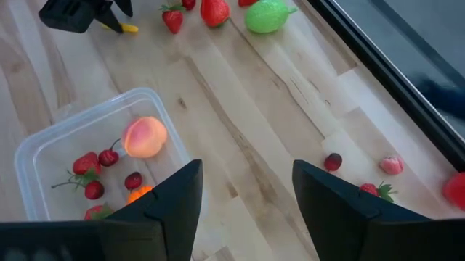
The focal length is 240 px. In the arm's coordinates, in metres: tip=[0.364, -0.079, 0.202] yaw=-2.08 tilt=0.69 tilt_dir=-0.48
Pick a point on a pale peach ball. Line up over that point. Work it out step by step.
Pale peach ball: at (145, 138)
Spot straight below the gripper: (244, 197)
Error right in the picture ≈ -0.119 m
Error up in the picture ≈ 0.065 m
Picture right, in the arm's axes = (cos(yaw), sin(yaw)) = (cos(-2.08), sin(-2.08)) = (-0.487, -0.873)
Picture up, in the arm's axes = (-sin(yaw), cos(yaw)) = (0.873, -0.487)
Move = error right × picture right + error up × picture up = -0.119 × (-0.487, -0.873) + 0.065 × (0.873, -0.487) = (0.115, 0.072) m
Target = tip + move = (0.364, -0.079) + (0.115, 0.072) = (0.479, -0.007) m
Distance to move = √(0.115² + 0.072²) = 0.136 m
Lined up before the move (within 0.02 m)? 0.136 ≥ 0.02, so no
